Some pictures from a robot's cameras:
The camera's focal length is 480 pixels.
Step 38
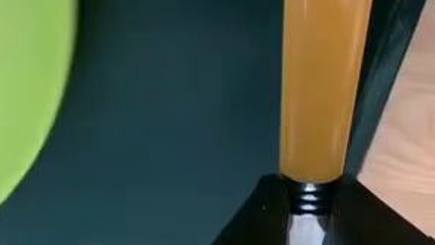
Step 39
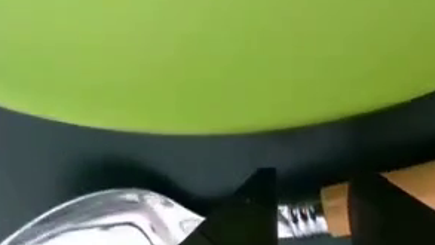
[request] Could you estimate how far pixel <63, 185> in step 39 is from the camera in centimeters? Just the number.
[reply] 15
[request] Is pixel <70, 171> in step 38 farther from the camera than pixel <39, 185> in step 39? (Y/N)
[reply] Y
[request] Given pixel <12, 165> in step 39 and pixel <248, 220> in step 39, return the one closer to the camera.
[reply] pixel <248, 220> in step 39
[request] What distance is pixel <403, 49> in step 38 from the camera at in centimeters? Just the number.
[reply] 18
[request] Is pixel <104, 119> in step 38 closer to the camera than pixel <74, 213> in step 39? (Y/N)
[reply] N
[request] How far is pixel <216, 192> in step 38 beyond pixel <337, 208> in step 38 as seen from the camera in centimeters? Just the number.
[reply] 12
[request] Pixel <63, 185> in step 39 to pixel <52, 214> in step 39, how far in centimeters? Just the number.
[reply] 1
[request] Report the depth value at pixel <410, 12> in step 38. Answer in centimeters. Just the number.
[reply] 17
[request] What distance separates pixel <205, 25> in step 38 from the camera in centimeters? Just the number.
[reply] 18
